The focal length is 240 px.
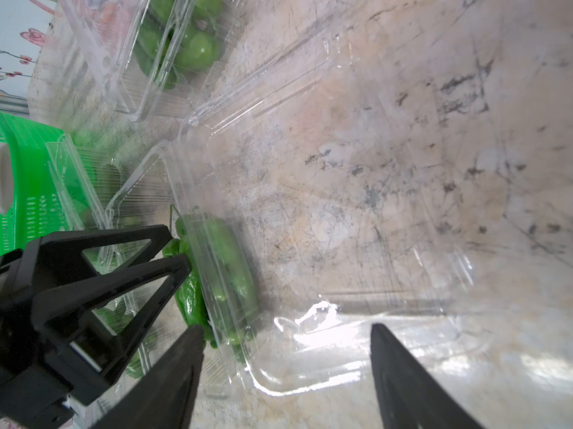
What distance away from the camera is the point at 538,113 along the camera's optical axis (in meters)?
0.103

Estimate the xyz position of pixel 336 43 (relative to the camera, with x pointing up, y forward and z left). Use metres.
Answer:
(0.101, 0.148, -0.031)

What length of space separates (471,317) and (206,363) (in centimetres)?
25.1

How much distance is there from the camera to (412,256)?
0.138 m

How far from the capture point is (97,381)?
13.4 cm

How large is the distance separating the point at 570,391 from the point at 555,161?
9.4 centimetres

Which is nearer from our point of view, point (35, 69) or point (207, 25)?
point (207, 25)

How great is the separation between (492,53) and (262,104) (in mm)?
138

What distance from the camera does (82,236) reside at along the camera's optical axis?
0.569 feet

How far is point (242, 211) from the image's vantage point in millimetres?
212

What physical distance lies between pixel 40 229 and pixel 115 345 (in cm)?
31.0

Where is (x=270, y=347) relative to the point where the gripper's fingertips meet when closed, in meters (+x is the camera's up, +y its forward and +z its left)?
(-0.059, 0.112, 0.014)

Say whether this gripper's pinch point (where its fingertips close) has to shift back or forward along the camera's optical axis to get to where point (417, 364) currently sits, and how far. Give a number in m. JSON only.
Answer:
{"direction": "back", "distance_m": 0.023}

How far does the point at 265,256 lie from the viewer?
20.1cm

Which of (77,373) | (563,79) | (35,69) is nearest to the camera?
(563,79)

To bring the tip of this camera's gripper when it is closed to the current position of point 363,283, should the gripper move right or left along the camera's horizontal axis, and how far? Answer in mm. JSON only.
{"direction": "right", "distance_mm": 49}

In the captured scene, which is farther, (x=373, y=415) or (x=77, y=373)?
(x=373, y=415)

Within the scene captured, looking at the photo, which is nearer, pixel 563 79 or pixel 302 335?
pixel 563 79

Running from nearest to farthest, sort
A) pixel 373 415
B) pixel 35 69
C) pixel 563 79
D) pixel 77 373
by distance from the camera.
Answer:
pixel 563 79, pixel 77 373, pixel 373 415, pixel 35 69

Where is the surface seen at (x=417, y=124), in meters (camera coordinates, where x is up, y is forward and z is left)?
(0.046, 0.129, -0.071)

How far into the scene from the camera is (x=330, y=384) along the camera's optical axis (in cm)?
17.8

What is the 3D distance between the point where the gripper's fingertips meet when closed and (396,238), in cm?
8.5

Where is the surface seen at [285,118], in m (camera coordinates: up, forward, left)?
(0.066, 0.176, 0.001)

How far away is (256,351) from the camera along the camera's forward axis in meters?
0.219

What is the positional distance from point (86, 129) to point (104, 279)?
39.5 centimetres

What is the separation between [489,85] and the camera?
0.111 meters

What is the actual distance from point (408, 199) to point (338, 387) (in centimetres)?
13.2
